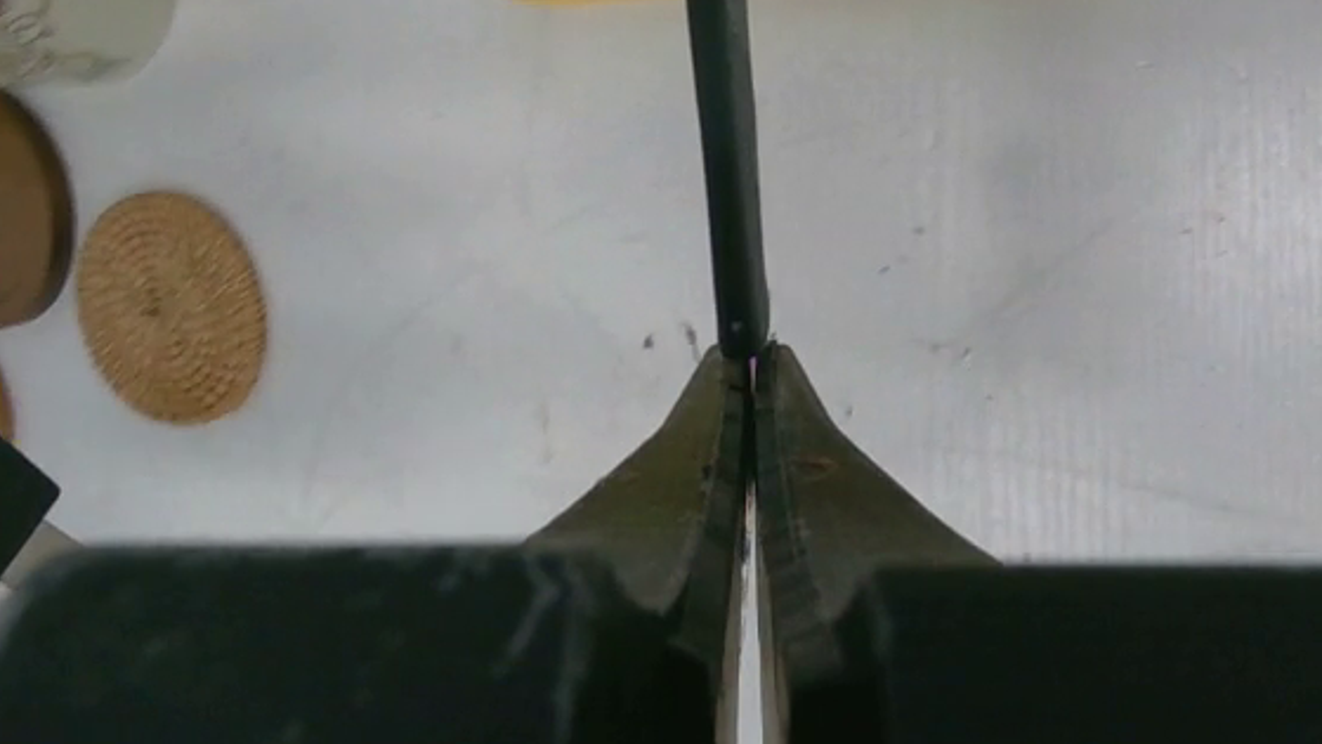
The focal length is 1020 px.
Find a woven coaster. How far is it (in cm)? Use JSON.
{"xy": [171, 301], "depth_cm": 41.1}
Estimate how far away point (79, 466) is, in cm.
45.1
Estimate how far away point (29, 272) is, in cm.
43.2
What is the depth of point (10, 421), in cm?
46.1
